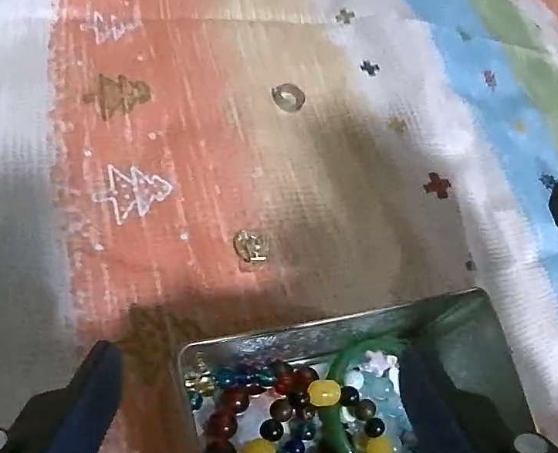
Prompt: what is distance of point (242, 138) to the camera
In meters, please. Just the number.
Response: 0.284

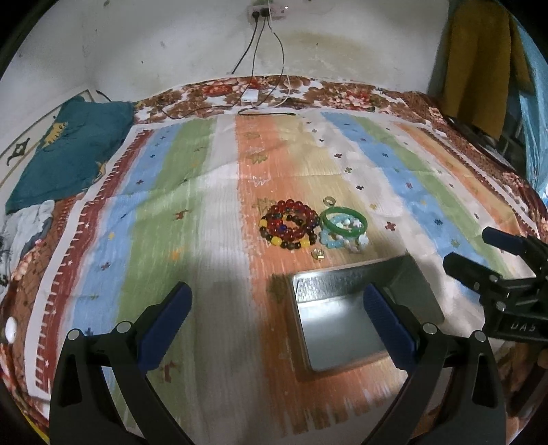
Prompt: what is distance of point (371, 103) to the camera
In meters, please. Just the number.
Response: 0.826

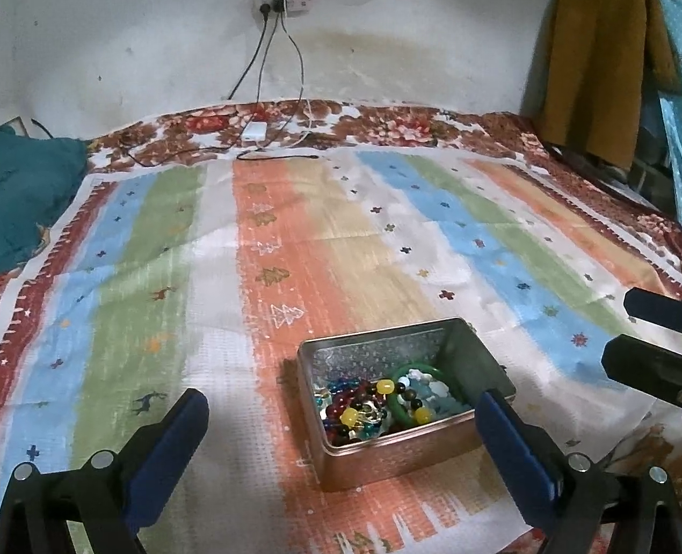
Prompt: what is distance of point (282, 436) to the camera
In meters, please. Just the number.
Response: 0.236

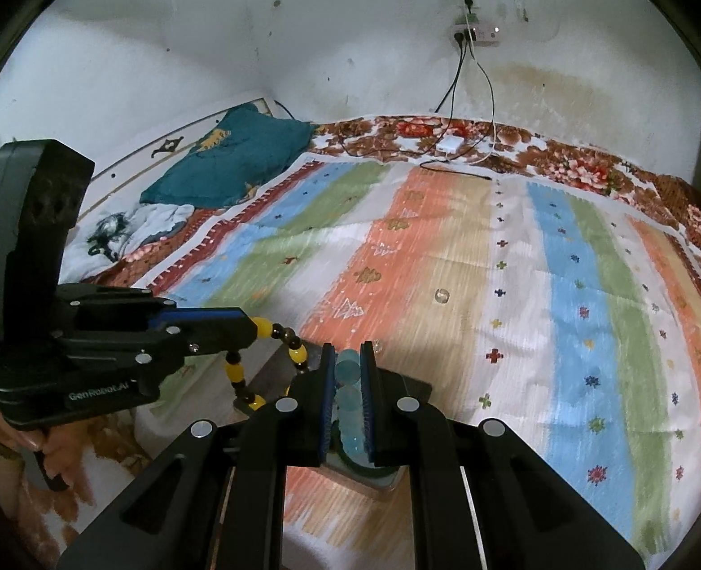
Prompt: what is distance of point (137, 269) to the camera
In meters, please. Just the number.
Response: 0.485

